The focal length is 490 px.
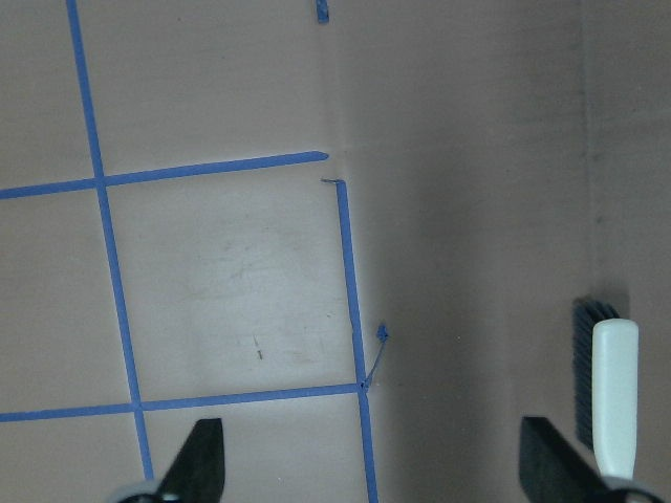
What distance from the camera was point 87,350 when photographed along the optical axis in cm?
51.2

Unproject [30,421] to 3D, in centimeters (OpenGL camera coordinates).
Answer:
(-33.3, -18.2, -52.4)

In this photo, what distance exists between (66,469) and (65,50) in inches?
17.34

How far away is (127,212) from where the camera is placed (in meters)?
0.493

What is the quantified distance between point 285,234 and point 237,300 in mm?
85

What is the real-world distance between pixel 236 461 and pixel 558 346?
355 millimetres

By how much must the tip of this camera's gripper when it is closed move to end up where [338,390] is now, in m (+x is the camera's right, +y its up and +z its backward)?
(-0.013, -0.084, -0.342)

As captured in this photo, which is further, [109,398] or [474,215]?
[109,398]

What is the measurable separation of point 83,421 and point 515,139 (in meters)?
0.533

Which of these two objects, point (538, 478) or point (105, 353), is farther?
point (105, 353)

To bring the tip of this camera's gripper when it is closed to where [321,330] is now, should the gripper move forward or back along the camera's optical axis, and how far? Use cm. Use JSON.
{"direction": "forward", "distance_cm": 33.7}

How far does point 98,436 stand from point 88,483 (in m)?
0.057

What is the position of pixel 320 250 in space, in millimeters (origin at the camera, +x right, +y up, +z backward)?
(-18, 3, -488)

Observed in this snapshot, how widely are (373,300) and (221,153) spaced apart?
0.691 ft

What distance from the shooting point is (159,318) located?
504 millimetres

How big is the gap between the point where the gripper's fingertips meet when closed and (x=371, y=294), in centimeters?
33.1

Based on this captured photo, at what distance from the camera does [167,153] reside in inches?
19.05

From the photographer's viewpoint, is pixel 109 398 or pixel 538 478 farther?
pixel 109 398

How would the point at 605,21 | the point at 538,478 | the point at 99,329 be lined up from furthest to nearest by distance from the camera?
the point at 99,329 > the point at 605,21 > the point at 538,478

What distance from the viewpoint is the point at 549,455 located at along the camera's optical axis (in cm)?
12.5

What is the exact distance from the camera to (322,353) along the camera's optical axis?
0.500 metres

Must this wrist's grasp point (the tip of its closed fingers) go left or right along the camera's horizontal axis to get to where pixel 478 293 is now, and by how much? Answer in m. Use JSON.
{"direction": "right", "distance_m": 0.127}

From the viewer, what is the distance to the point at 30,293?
508mm

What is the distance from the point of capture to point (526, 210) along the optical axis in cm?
47.3

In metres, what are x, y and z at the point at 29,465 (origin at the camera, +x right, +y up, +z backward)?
(-0.338, -0.233, -0.530)

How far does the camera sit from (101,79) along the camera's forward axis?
0.479m

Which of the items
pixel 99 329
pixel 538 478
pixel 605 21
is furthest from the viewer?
pixel 99 329
